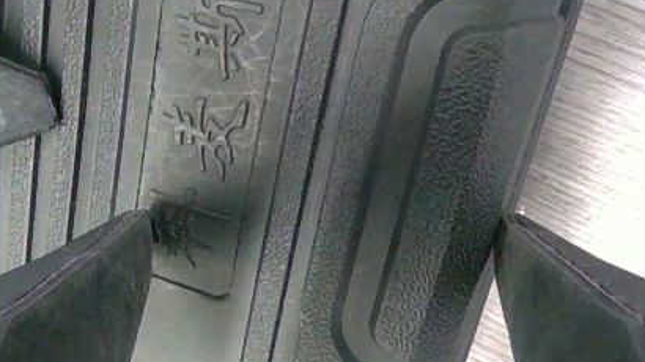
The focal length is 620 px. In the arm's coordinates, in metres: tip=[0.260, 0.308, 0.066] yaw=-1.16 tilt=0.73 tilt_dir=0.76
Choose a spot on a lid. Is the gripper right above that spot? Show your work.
Lid: at (307, 35)
Where the gripper would land: (320, 225)
Error right in the image ≈ 0.003 m
Error up in the image ≈ 0.045 m
Image right, in the arm's axes = (cos(yaw), sin(yaw)) = (cos(-1.16), sin(-1.16)) = (0.399, -0.917)
Image up, in the arm's axes = (-sin(yaw), cos(yaw)) = (0.917, 0.399)
Move = error right * image right + error up * image up = 0.003 * (0.399, -0.917) + 0.045 * (0.917, 0.399) = (0.042, 0.015) m
Goal = tip + move = (0.260, 0.308) + (0.042, 0.015) = (0.302, 0.323) m
Length of the move = sqrt(0.042^2 + 0.015^2) = 0.045 m
Lined up (within 0.02 m)? 0.045 >= 0.02, so no
